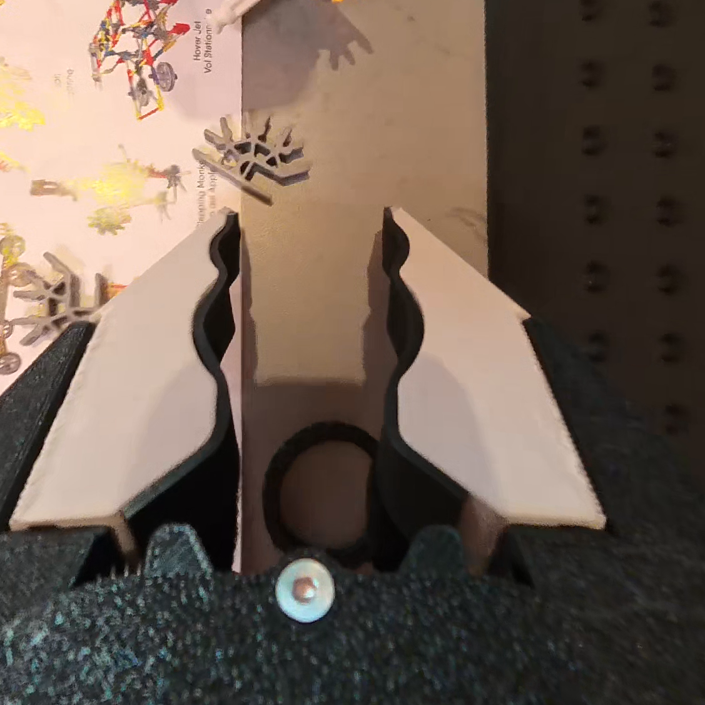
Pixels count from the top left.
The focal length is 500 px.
how far apart the grey table at x=417, y=57 and the dark perforated chair seat at x=658, y=122
Give it in millimeters.

80 millimeters

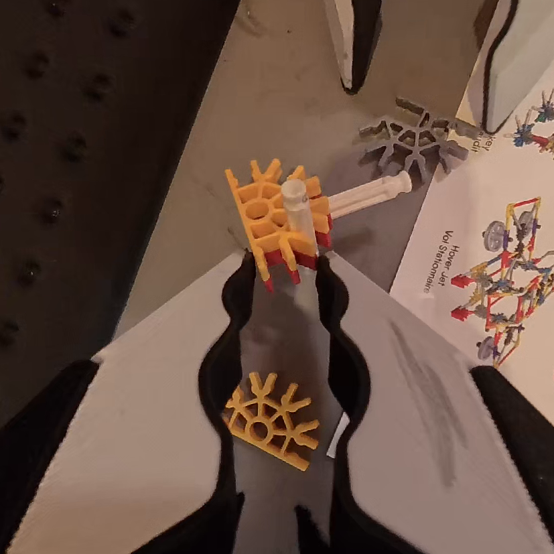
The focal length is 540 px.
how far apart the loose yellow connector at x=272, y=422 and the spot at x=328, y=203
Give it in millimeters.

73 millimeters

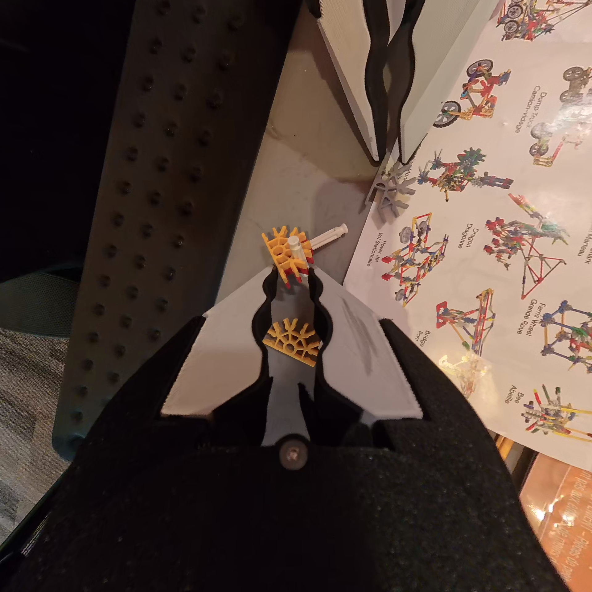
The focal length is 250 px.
how far apart the grey connector at x=389, y=192 and the spot at x=500, y=392
Give it in millimeters.

125 millimeters

